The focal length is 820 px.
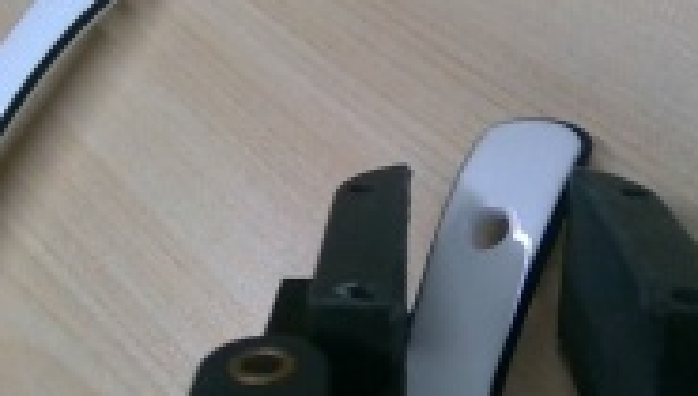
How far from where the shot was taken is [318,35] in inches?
5.63

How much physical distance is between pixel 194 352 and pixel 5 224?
54mm

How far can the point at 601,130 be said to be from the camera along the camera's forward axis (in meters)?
0.12

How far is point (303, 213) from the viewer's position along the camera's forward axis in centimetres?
13.3

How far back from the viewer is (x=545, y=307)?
0.363ft

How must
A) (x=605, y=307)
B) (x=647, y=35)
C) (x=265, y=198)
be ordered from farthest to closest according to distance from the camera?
1. (x=265, y=198)
2. (x=647, y=35)
3. (x=605, y=307)

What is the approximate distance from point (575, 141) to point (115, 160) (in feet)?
0.28

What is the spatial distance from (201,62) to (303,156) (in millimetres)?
32

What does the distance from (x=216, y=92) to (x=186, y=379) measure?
0.05 meters

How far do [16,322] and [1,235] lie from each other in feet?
0.06

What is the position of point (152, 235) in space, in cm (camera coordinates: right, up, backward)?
(-3.4, -0.6, -14.6)

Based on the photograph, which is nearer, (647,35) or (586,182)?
(586,182)

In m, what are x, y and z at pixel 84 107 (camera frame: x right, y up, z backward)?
(-0.051, 0.018, -0.164)

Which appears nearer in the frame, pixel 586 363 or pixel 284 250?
pixel 586 363

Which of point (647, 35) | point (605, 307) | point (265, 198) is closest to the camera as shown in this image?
point (605, 307)

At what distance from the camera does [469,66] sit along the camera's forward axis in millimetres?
128

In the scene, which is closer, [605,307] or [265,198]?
[605,307]

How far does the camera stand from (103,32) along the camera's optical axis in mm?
168

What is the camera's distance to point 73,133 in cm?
16.3

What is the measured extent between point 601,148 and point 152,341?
79 mm

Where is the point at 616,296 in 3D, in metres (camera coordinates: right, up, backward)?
(0.025, -0.009, -0.074)

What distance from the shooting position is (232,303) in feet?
0.44

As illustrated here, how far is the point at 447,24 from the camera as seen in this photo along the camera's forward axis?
132 mm
